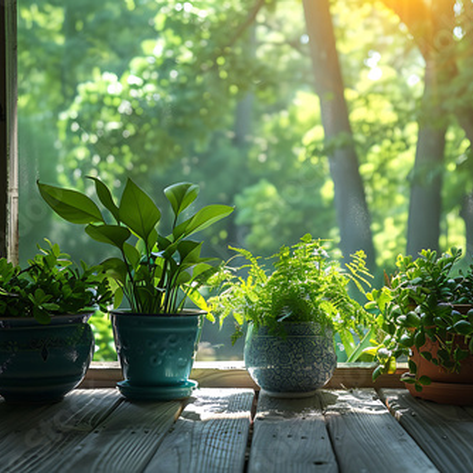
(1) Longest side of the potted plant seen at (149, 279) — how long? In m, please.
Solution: Somewhere around 0.38 metres.
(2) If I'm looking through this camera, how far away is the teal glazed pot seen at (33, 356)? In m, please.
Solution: Depth: 1.55 metres.
